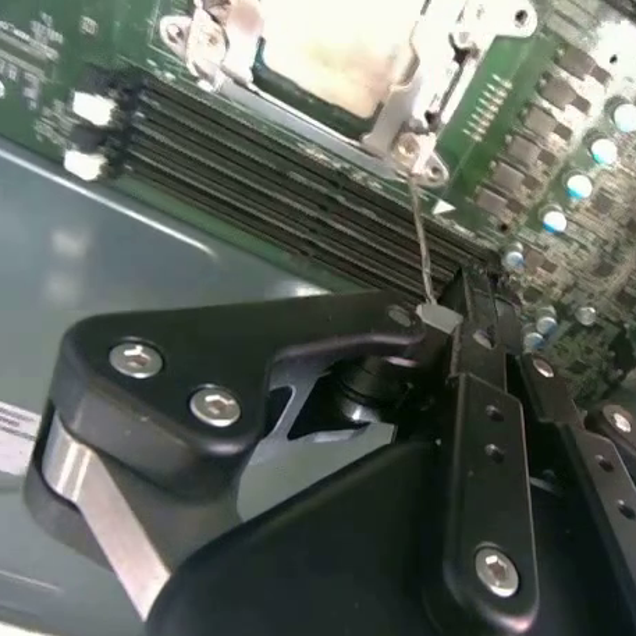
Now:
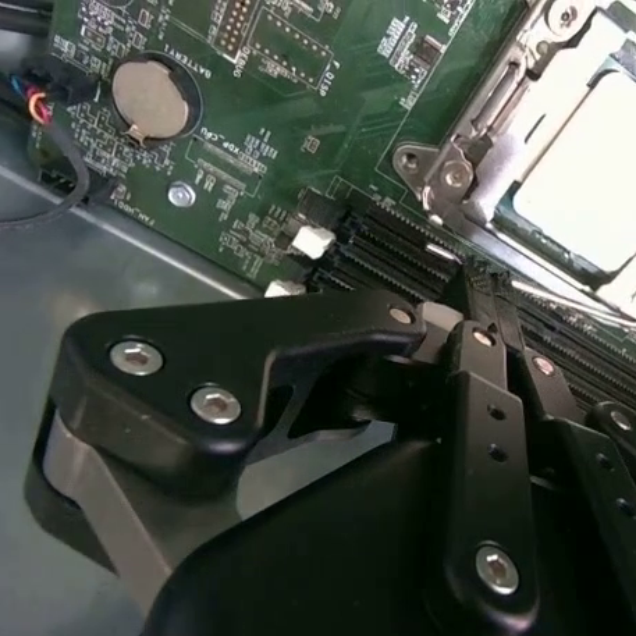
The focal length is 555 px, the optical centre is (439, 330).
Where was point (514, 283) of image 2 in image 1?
[297, 147]
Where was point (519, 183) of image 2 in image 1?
[264, 38]
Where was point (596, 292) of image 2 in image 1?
[363, 144]
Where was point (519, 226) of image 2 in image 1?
[276, 82]
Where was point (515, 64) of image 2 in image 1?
out of view
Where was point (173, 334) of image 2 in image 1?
on the gripper
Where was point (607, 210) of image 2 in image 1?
[345, 58]
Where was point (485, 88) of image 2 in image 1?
out of view
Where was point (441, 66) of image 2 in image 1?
out of view
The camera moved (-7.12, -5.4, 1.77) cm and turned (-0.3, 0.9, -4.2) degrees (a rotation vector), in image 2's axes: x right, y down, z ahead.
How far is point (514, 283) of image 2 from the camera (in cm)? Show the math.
Match in image 1: (297, 147)
Lens distortion: small
Corrected for the turn = (297, 147) rotated by (0.3, -0.9, 4.2) degrees = (301, 133)
Disparity in x = 301 - 514 = -213 px
Pixels from centre = 301 - 439 = -138 px
Depth = (focal length * move right - pixels from centre * move ahead) / disparity = (555 * (-7.12) - (-138) * 1.77) / (-213) = (-3951.6 - (-244.26)) / (-213) = -3707.34 / (-213) = 17.4 cm
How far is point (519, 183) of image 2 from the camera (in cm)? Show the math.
Match in image 1: (264, 38)
Lens distortion: small
Corrected for the turn = (264, 38) rotated by (0.3, -0.9, 4.2) degrees = (276, 20)
Disparity in x = 276 - 519 = -243 px
Pixels from centre = 276 - 439 = -163 px
Depth = (focal length * move right - pixels from centre * move ahead) / disparity = (555 * (-7.12) - (-163) * 1.77) / (-243) = (-3951.6 - (-288.51)) / (-243) = -3663.09 / (-243) = 15.1 cm
